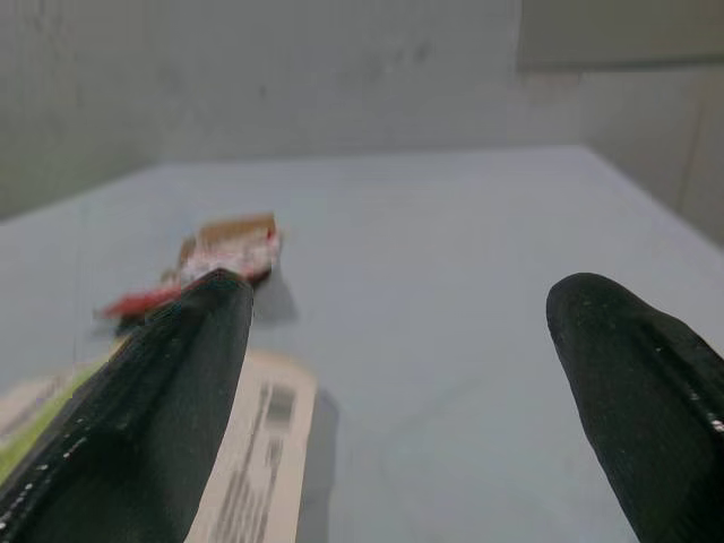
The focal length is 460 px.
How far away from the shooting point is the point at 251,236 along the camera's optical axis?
0.44m

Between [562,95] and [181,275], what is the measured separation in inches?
30.86

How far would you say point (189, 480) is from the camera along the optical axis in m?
0.07

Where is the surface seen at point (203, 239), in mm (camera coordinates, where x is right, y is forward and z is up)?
(-147, 435, 26)

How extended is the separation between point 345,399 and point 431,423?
4.5 cm

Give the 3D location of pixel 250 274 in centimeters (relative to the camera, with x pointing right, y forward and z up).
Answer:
(-8.5, 36.3, -0.6)

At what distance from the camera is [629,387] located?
7.3 cm

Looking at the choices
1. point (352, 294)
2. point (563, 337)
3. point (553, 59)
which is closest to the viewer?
point (563, 337)

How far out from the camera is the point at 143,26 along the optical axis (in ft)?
2.87

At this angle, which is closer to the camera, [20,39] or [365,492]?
[365,492]

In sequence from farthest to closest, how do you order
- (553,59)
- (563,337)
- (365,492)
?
1. (553,59)
2. (365,492)
3. (563,337)

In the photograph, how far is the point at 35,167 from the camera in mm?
1047

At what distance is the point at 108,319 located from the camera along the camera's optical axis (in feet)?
1.08

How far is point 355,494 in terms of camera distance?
0.597 feet

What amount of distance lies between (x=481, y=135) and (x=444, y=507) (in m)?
0.81

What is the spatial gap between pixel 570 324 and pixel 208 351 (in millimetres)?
69

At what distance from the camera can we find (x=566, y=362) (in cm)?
9.5

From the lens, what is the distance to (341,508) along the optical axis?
0.579ft

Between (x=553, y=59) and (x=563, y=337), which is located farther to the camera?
(x=553, y=59)

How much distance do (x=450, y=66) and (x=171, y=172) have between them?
566 mm

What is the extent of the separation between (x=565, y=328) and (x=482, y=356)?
17.0 cm

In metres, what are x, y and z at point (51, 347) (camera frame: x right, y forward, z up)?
(-0.201, 0.301, -0.053)

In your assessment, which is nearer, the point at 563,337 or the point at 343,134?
the point at 563,337
